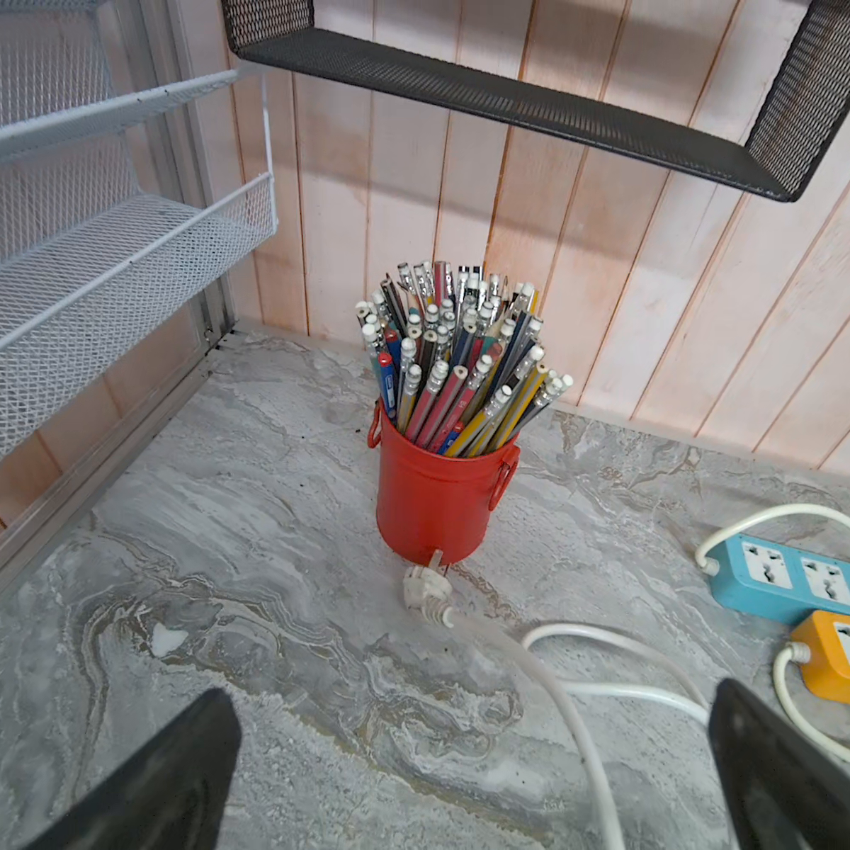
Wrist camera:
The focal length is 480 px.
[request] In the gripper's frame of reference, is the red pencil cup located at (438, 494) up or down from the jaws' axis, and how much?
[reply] down by 0.082 m
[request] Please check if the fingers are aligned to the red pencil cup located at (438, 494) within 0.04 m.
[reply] no
